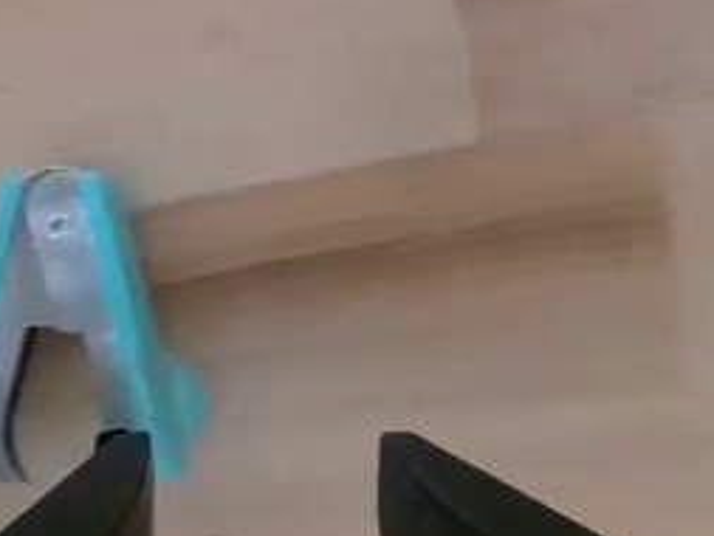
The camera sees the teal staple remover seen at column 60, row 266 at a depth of fifteen centimetres.
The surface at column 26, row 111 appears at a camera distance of sixteen centimetres.
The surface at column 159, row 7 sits fifteen centimetres from the camera.
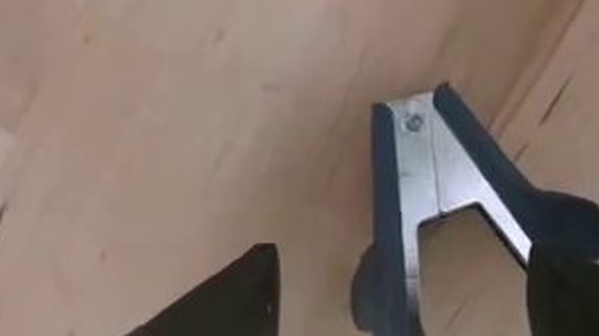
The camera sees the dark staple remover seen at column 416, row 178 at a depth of thirteen centimetres.
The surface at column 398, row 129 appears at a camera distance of thirteen centimetres.
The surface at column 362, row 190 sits fifteen centimetres from the camera.
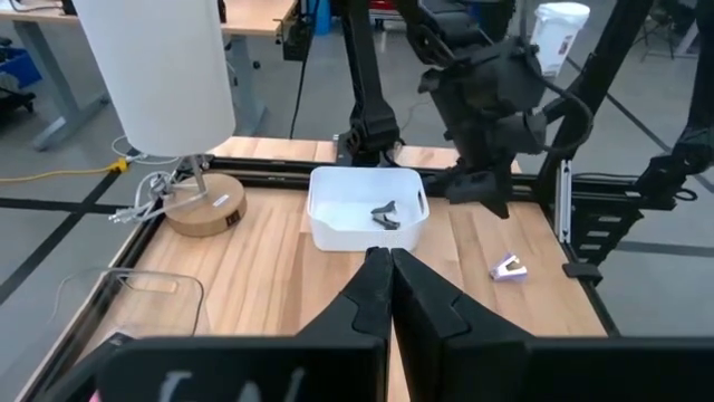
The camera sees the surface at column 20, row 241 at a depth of one hundred sixty-six centimetres.
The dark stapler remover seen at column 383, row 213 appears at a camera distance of sixty-seven centimetres.
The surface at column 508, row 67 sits thirty-seven centimetres from the camera.
